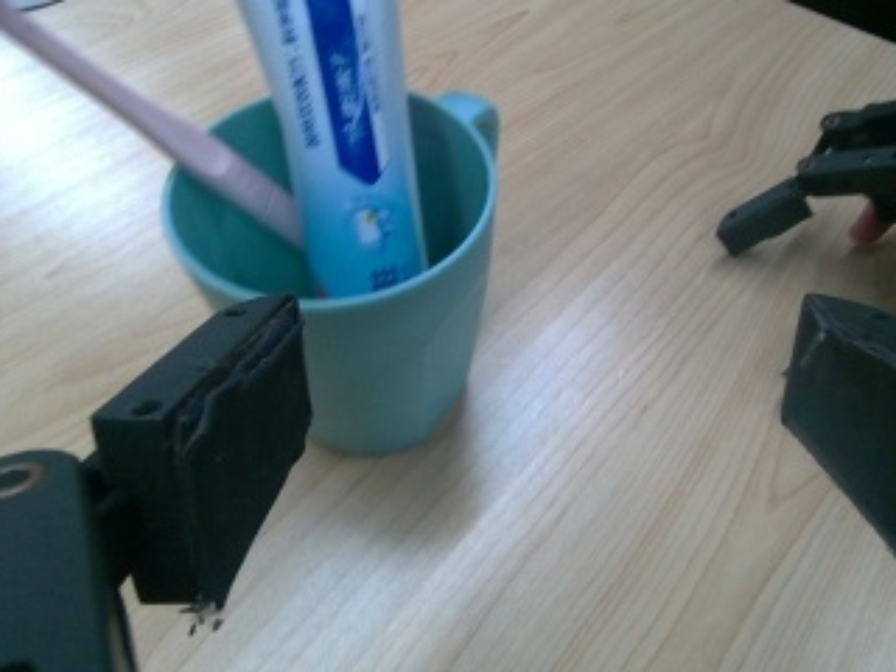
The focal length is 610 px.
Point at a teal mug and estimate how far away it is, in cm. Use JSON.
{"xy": [393, 337], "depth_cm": 16.3}
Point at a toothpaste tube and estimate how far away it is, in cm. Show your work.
Position in the image: (326, 40)
Edge pixels: (286, 149), (409, 135)
Apparent size = √((409 - 286)² + (149 - 135)²) = 124 px
Physical size ≈ 3.2 cm
Depth = focal length · physical size / apparent size = 610 · 3.2 / 124 = 15.7 cm
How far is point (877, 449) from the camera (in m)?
0.081
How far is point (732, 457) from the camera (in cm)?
23.1
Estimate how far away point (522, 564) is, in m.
0.204
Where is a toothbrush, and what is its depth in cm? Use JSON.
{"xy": [211, 161], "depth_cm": 15.9}
